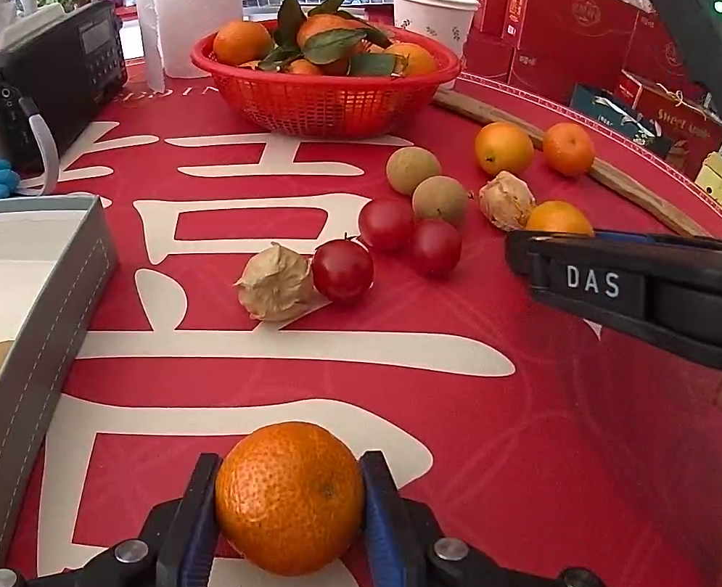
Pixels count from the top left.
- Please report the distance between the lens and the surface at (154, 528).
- The camera is 75 mm from the surface at (154, 528).
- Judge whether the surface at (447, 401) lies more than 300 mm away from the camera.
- no
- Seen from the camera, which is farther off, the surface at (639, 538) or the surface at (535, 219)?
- the surface at (535, 219)
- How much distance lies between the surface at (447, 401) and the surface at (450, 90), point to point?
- Close to 268 mm.
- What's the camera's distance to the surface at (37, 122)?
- Estimated at 174 mm.
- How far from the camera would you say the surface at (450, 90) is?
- Its depth is about 321 mm.
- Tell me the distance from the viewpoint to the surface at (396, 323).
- 162 mm or so.
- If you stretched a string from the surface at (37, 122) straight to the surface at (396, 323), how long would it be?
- ~204 mm
